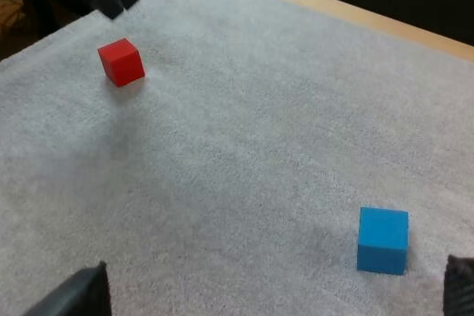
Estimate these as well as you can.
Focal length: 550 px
Prompt: Which side should I shove the red cube at pixel x=119, y=56 from, right or left, so it slides out of the frame across the more distant side edge?
Response: Left

Prompt: If sunlight bounced off a mirror at the blue cube at pixel x=383, y=229 and landed on the red cube at pixel x=119, y=56, which way in the frame would the reflected light travel, right or left?
Response: Left

Prompt: Using screen coordinates where y increases downward, is the dy needed to move a cursor from the red cube at pixel x=119, y=56 to the blue cube at pixel x=383, y=229 negative or positive?
Response: Positive

